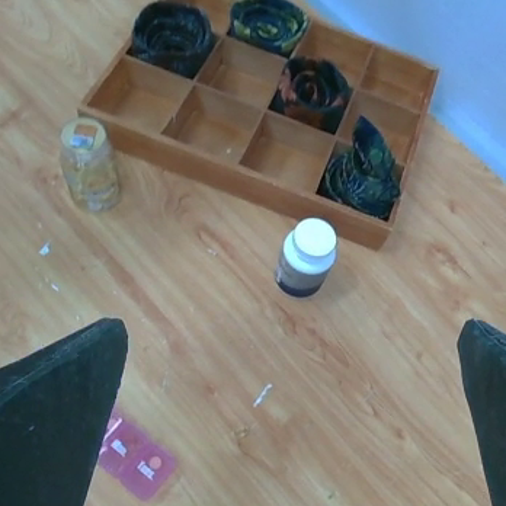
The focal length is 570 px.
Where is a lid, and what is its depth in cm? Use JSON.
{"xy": [314, 236], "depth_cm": 51.3}
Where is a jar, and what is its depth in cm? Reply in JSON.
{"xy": [89, 163], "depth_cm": 51.4}
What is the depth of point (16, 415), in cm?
9.8
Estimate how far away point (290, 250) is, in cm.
52.5
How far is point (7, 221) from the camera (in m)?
0.551
